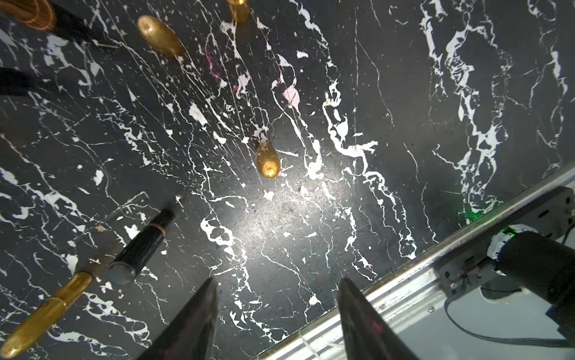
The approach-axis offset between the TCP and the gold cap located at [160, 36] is 11 centimeters.
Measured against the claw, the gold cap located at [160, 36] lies left.
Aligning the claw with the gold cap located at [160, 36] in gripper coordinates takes 9 centimeters left and 11 centimeters up.
